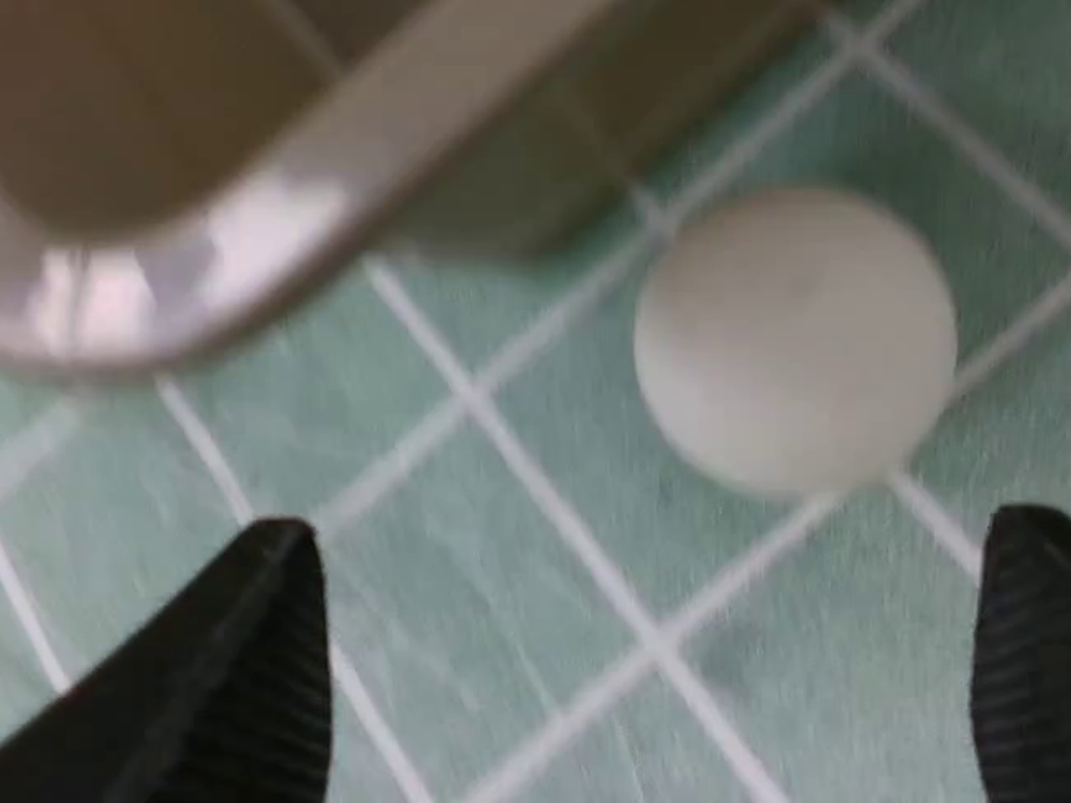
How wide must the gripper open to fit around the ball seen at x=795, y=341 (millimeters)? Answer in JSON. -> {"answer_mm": 41}
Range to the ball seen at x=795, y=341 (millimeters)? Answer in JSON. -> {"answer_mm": 187}
